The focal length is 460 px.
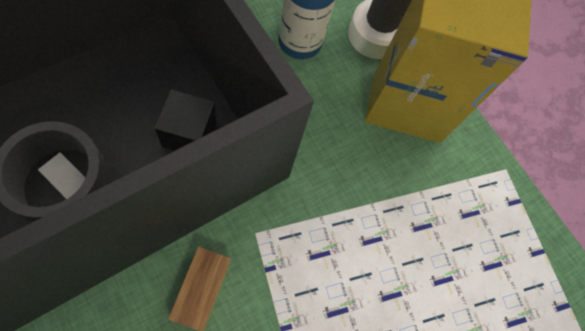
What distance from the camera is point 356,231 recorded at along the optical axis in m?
0.483

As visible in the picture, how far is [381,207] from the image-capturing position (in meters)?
0.496

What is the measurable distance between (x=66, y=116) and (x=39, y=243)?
0.246m

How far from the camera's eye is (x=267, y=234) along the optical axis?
0.471m

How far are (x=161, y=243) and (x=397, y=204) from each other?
0.250 meters

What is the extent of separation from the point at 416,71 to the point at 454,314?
24.5 cm

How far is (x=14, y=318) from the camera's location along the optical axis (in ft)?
1.252

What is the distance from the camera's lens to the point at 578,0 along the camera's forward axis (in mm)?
1635

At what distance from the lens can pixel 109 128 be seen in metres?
0.490

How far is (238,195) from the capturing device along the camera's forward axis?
1.459 ft

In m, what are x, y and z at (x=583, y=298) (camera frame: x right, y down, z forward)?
(0.305, 0.140, 0.486)

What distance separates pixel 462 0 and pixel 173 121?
28.4cm

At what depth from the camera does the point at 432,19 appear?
377mm

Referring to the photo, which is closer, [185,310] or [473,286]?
[185,310]

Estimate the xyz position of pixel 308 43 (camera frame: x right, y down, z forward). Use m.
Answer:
(0.018, -0.139, 0.524)
